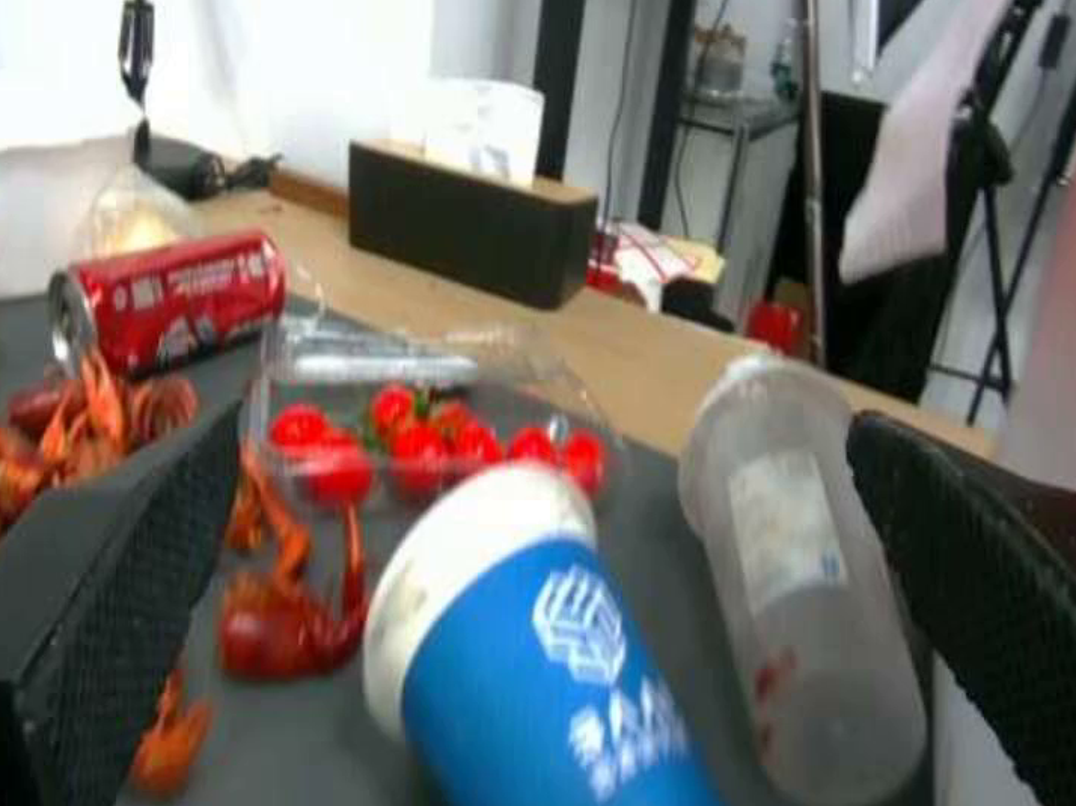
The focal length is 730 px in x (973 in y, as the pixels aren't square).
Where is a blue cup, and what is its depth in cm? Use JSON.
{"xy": [553, 693], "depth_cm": 20.1}
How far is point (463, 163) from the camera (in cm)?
71.9
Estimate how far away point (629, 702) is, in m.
0.20
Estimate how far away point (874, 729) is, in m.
0.26
